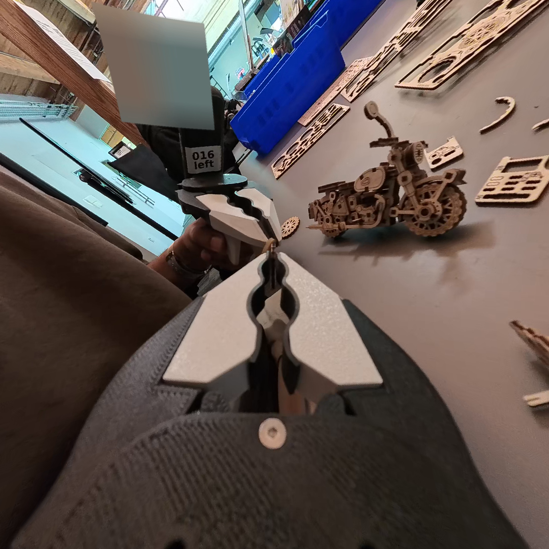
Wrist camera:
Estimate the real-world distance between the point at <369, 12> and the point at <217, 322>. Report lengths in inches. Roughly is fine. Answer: 41 in.
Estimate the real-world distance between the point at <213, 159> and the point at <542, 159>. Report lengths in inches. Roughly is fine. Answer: 11 in.
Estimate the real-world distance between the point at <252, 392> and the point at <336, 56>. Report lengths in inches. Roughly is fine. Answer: 27 in.
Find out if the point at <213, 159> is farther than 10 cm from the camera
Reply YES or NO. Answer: YES.
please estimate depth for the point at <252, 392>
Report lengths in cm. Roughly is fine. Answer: 18 cm.
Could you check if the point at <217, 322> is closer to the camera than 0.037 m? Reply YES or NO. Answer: NO.
